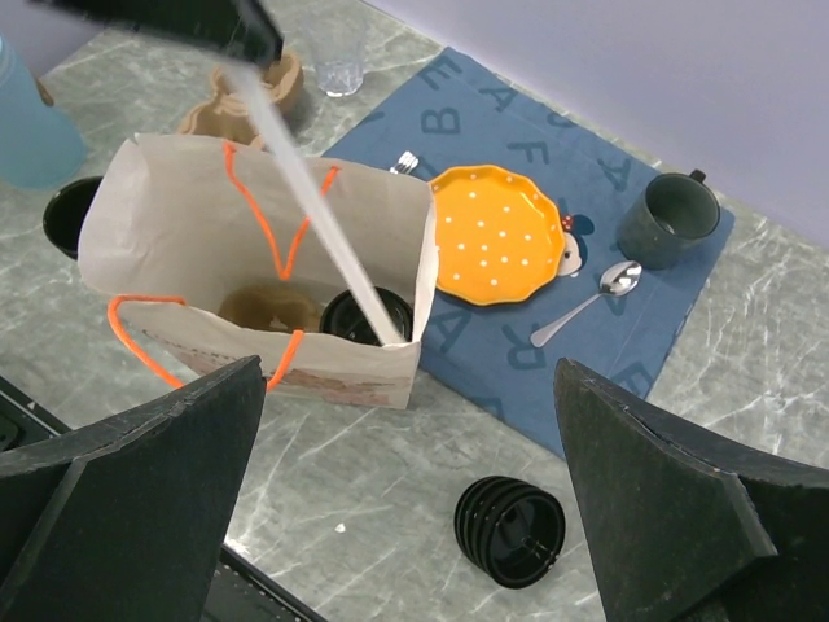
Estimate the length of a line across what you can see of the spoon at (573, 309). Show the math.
Physical size ≈ 16.8 cm
Edges: (529, 339), (640, 265)
Size in the image = √((640 - 529)² + (339 - 265)²) = 133 px
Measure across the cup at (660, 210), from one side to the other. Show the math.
Physical size ≈ 8.6 cm
Edges: (643, 190), (691, 247)
Size in the image = √((691 - 643)² + (247 - 190)²) = 75 px
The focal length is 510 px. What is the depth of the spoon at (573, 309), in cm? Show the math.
Depth = focal length × physical size / size in the image = 510 × 16.8 / 133 = 64.4 cm
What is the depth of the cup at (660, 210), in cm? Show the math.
Depth = focal length × physical size / size in the image = 510 × 8.6 / 75 = 58.5 cm
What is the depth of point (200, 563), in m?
0.110
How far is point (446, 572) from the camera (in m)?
0.500
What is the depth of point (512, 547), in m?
0.463
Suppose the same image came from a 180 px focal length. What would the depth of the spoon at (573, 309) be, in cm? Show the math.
Depth = focal length × physical size / size in the image = 180 × 16.8 / 133 = 22.7 cm
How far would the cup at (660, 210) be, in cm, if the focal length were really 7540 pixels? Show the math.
Depth = focal length × physical size / size in the image = 7540 × 8.6 / 75 = 864.6 cm
